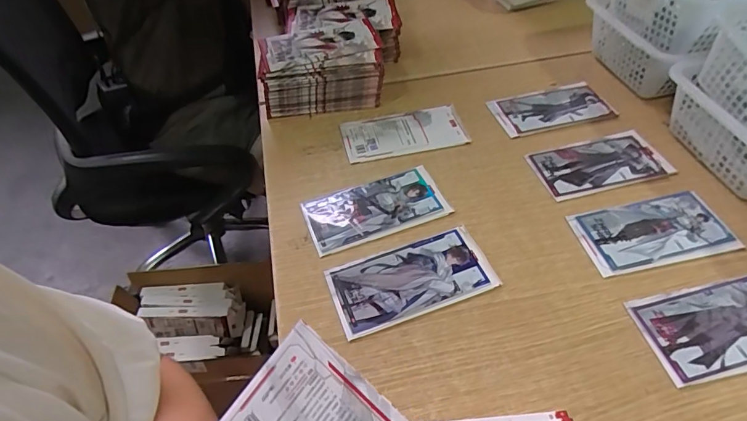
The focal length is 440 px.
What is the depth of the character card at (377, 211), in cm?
51.6
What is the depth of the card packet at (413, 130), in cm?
60.4
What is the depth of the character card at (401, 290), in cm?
45.4
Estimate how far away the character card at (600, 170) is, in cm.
55.3
